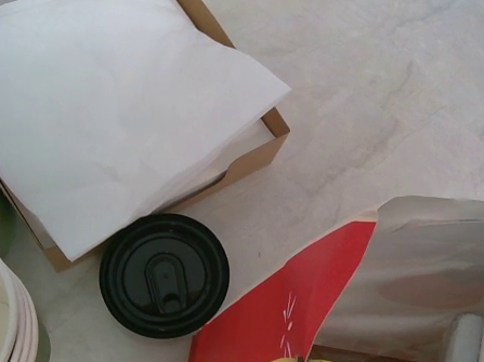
For the lid, the width is 3.6 inches.
The estimated distance from the cardboard box near (250,163) to the lid near (164,266) is 4.5 inches.
The camera sees the lid at a depth of 12.6 inches.
